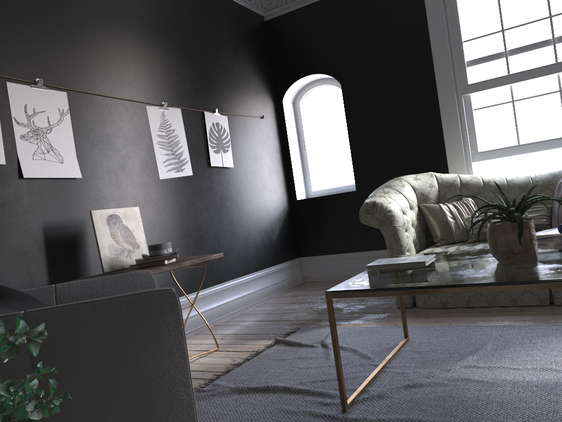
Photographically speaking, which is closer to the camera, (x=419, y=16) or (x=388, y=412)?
(x=388, y=412)

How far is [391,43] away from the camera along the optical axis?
5608 mm

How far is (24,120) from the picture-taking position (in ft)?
10.8

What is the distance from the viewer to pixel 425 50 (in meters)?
5.42

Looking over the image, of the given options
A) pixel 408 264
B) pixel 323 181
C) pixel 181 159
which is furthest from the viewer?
pixel 323 181

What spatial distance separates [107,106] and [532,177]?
3.82 m

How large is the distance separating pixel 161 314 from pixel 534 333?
99.4 inches

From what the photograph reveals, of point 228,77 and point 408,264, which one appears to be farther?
point 228,77

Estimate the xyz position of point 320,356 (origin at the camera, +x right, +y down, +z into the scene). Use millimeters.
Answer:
(249, 863, 3087)

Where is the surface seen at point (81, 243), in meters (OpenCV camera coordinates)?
(-1.46, 0.16, 3.57)

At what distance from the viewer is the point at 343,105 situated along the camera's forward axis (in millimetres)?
6312

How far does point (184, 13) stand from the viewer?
494 cm

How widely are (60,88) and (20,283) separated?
56.9 inches

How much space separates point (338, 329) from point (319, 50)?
377 centimetres

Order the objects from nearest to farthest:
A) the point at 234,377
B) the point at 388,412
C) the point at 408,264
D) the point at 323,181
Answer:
the point at 388,412 → the point at 408,264 → the point at 234,377 → the point at 323,181

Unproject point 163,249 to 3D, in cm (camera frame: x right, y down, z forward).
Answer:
(-81, 20, 338)

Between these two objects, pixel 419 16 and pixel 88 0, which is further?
pixel 419 16

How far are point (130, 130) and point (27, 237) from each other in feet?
4.33

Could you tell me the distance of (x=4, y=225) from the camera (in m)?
3.09

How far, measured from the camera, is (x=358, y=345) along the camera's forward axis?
3211mm

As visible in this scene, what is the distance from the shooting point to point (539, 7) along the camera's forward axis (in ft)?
15.7

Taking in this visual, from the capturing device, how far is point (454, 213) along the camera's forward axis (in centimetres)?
440

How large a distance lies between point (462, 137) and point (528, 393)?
3.61 m
